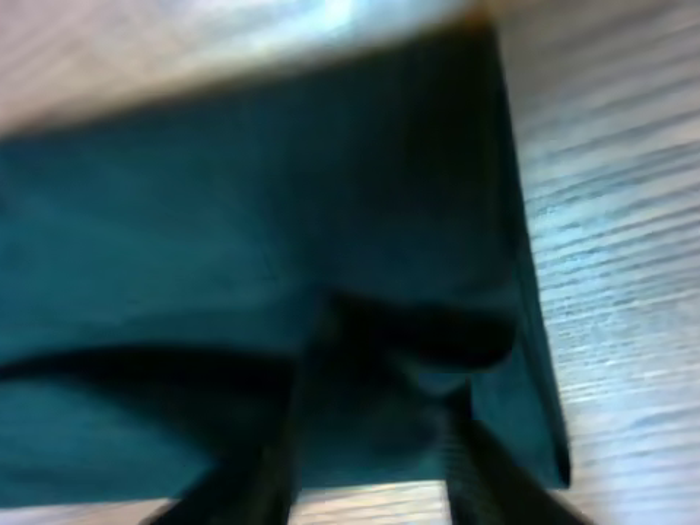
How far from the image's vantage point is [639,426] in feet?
0.510

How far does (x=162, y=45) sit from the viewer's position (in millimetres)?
108

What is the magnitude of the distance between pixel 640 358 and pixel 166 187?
0.144 meters

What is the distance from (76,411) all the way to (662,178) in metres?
0.216

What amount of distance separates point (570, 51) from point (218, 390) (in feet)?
0.495

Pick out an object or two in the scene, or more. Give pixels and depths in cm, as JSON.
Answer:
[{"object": "black garment", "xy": [199, 248], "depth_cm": 13.6}]

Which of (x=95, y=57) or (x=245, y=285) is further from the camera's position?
(x=245, y=285)

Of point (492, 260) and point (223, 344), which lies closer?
point (492, 260)

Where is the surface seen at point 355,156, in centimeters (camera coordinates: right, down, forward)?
(0.1, -2.5, 11.2)

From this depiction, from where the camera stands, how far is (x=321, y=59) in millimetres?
102

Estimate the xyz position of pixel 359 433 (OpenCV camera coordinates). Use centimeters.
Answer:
(0.4, 6.3, 17.4)

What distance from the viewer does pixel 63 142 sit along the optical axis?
125 mm

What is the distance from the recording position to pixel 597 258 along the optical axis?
0.120 meters

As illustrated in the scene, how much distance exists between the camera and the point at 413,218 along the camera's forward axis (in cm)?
11.8

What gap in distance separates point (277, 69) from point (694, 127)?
9.0cm

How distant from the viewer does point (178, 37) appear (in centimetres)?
10.6

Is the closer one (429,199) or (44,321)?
(429,199)

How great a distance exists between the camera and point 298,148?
0.113 m
